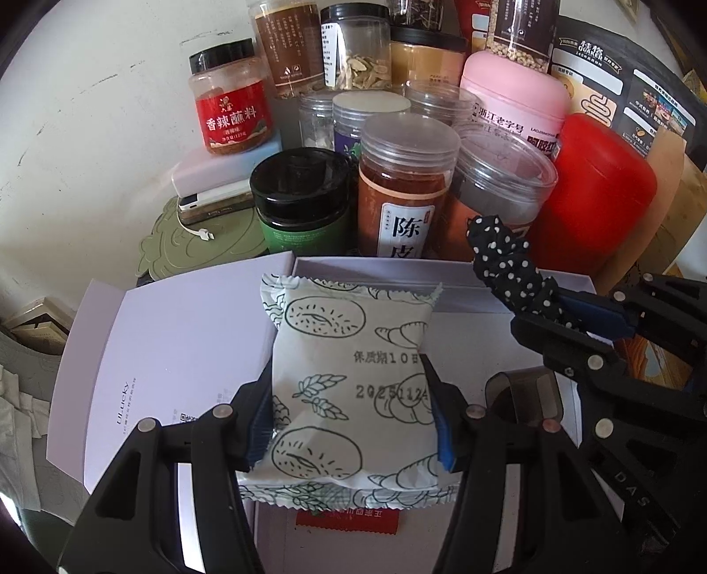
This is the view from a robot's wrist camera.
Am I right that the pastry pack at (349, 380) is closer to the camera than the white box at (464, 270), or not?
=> Yes
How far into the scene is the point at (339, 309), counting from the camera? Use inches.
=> 3.8in
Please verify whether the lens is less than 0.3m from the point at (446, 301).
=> Yes
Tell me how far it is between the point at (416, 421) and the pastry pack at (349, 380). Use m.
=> 0.026m
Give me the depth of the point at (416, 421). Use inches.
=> 3.1in
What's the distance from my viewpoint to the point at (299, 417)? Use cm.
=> 7.5cm
